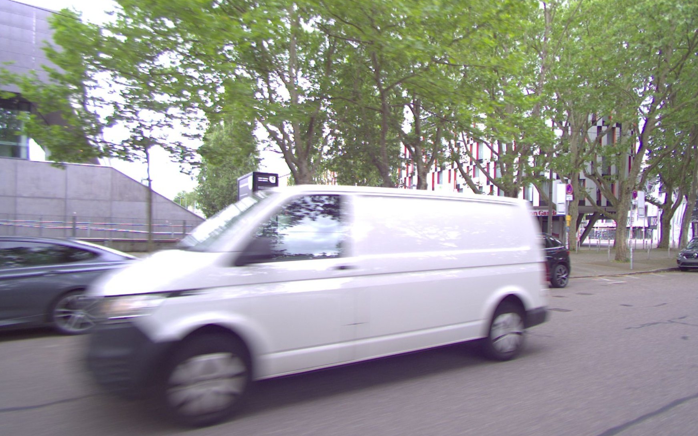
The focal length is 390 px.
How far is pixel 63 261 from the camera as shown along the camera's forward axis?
6.08 meters

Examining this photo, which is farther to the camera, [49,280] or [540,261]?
[49,280]

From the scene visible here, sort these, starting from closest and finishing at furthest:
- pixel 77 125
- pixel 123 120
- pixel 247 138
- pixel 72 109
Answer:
pixel 77 125, pixel 72 109, pixel 123 120, pixel 247 138

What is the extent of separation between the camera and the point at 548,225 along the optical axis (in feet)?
17.3

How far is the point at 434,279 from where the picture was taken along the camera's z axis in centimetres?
410

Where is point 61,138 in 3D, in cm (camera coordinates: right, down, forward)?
(-1020, -271, 1427)

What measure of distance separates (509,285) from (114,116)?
639 inches

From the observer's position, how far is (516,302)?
479 centimetres

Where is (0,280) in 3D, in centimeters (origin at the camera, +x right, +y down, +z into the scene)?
(-486, 84, 557)

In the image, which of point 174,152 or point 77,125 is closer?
point 77,125

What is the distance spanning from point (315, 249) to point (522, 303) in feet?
9.54

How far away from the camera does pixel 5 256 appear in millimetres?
6102

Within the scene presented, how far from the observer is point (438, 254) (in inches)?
164

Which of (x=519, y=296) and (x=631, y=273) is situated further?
(x=631, y=273)

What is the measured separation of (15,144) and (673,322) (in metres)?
37.4

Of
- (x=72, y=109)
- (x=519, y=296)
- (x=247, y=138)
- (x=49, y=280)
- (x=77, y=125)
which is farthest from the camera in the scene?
(x=247, y=138)

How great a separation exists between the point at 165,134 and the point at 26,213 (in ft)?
65.8

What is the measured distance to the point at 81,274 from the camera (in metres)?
6.11

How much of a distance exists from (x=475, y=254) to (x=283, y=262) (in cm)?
227

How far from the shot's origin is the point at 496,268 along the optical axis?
15.1ft

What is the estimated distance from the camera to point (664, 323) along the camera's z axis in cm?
633

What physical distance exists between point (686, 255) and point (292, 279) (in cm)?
2223

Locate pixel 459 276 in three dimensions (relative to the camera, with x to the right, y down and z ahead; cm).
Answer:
(121, 62, 427)
